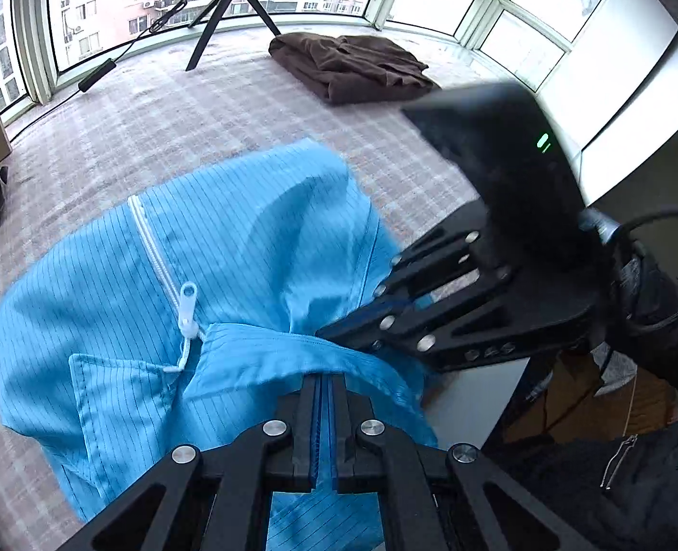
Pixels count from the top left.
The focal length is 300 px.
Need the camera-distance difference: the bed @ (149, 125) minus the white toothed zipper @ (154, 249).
around 4.0 in
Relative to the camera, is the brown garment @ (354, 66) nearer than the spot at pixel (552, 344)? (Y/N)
N
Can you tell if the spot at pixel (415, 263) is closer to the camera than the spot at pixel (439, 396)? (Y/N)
Y
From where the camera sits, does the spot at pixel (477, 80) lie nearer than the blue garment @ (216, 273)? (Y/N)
N
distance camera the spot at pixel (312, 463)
around 2.7 in
